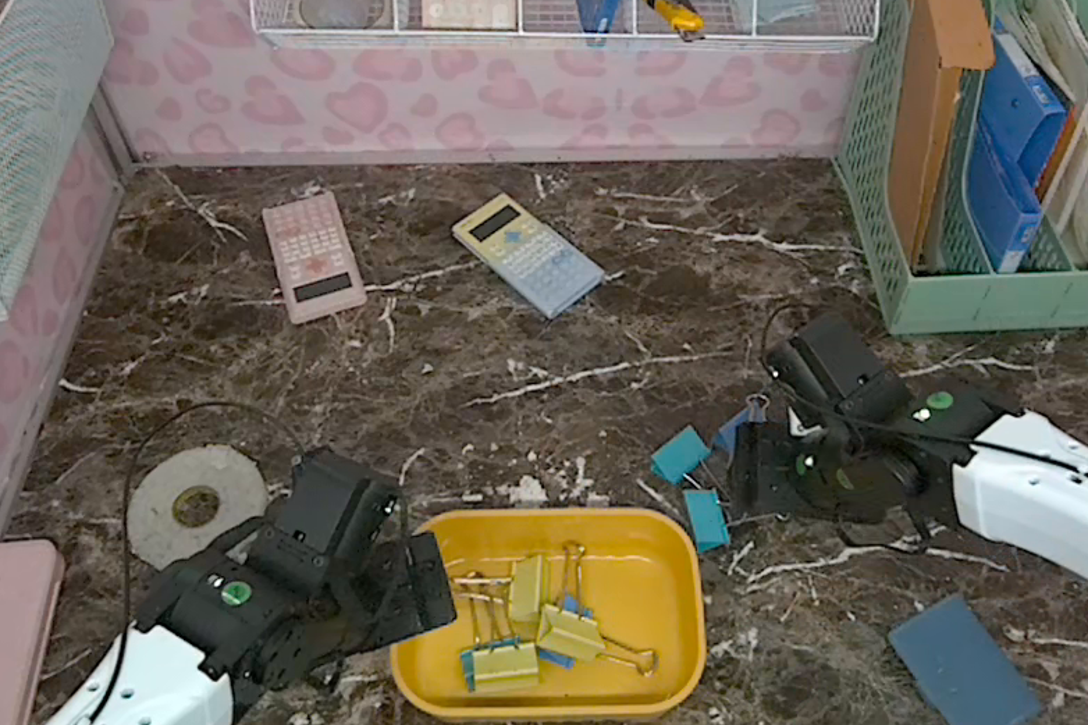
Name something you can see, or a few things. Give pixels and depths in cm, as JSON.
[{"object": "yellow plastic storage box", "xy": [548, 625], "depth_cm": 84.3}, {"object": "pink calculator", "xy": [310, 251], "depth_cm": 113.1}, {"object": "white tape roll", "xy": [184, 500], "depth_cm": 95.4}, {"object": "green plastic file organizer", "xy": [1027, 142], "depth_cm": 97.7}, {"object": "blue folder in organizer", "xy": [1016, 120], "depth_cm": 98.9}, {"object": "yellow blue calculator", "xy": [502, 230], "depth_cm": 114.7}]
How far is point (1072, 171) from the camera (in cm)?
98.5
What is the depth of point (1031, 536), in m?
0.560
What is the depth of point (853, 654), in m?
0.865
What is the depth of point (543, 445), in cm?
98.9
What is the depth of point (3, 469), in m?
1.034
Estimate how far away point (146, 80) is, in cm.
118.9
